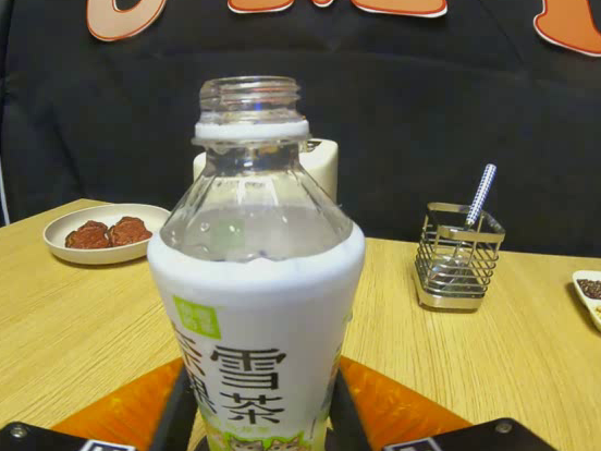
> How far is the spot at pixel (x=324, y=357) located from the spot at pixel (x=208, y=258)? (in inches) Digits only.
1.9
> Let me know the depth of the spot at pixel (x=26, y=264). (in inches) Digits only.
13.9
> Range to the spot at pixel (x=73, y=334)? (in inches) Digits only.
10.0
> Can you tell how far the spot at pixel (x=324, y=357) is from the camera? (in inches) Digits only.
3.9
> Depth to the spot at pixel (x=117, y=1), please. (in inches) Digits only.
20.0
